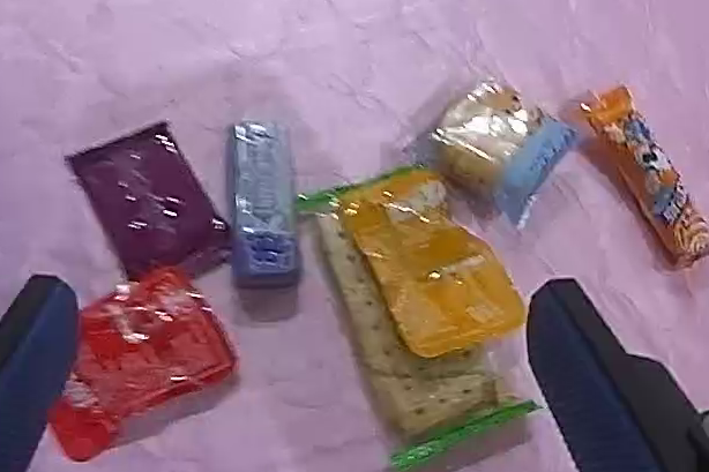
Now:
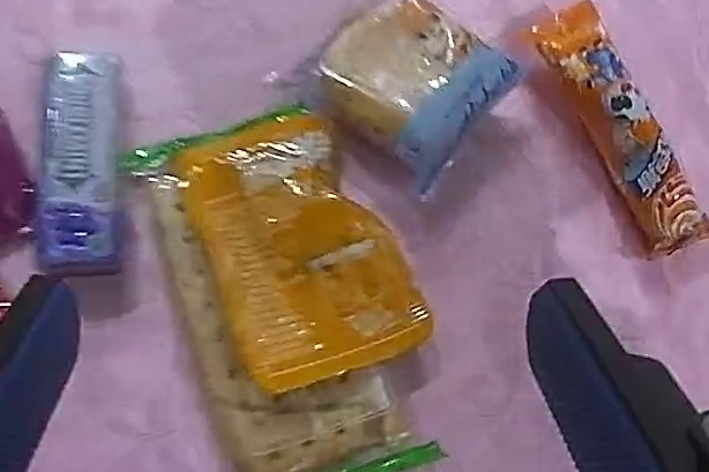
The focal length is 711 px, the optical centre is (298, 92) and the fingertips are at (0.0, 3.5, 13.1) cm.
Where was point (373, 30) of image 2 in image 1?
[471, 107]
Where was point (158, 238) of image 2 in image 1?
[323, 258]
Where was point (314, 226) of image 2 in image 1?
[442, 246]
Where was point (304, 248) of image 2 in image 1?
[435, 261]
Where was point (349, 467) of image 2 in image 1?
[471, 420]
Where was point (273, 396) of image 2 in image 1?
[419, 365]
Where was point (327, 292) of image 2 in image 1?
[454, 291]
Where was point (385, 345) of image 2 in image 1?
[495, 329]
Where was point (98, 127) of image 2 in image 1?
[279, 177]
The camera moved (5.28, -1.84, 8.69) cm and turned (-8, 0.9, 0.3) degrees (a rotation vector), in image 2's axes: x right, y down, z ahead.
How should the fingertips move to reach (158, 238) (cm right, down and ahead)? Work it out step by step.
Match in image 1: (323, 258)
Lens distortion: small
Corrected for the turn = (323, 258) rotated by (8, -0.9, -0.3) degrees = (312, 156)
Shift in x = 312 − 158 = 154 px
Pixels from centre = 312 − 298 = 14 px
Depth = (focal length × move right − pixels from centre × move ahead) / shift = (711 × 5.28 − 14 × 8.69) / 154 = (3754.08 − 121.66) / 154 = 3632.42 / 154 = 23.6 cm
Right of the camera ≈ -4.8 cm
Down from the camera ≈ 5.0 cm
Offset = (right, down, depth) − fingertips = (-4.8, 5.0, 23.6) − (0.0, 3.5, 13.1) = (-4.8, 1.5, 10.5) cm
Between the fingers? no
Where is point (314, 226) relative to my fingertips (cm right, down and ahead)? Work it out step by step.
Match in image 1: (442, 246)
Lens distortion: small
Corrected for the turn = (442, 246) rotated by (8, -0.9, -0.3) degrees = (428, 143)
Shift in x = 428 − 314 = 114 px
Pixels from centre = 428 − 298 = 130 px
Depth = (focal length × move right − pixels from centre × move ahead) / shift = (711 × 5.28 − 130 × 8.69) / 114 = (3754.08 − 1129.7) / 114 = 2624.38 / 114 = 23.0 cm
Right of the camera = (x − centre x) × depth / focal length = (314 − 298) × 23.0 / 711 = 0.5 cm
Down from the camera = (y − centre y) × depth / focal length = (226 − 92) × 23.0 / 711 = 4.3 cm
Offset = (right, down, depth) − fingertips = (0.5, 4.3, 23.0) − (0.0, 3.5, 13.1) = (0.5, 0.8, 9.9) cm
Between the fingers? no
